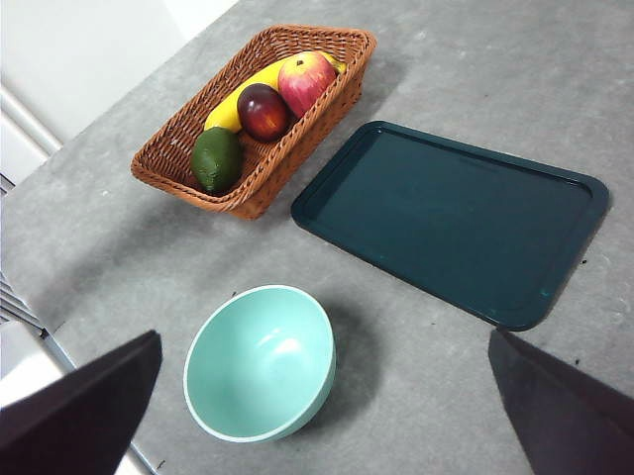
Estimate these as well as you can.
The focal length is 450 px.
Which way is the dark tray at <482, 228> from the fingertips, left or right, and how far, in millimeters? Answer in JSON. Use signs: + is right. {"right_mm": 141}
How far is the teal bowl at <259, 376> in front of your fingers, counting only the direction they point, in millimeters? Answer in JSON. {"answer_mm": 208}
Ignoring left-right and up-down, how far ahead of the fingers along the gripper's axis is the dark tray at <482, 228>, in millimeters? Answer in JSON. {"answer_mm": 271}
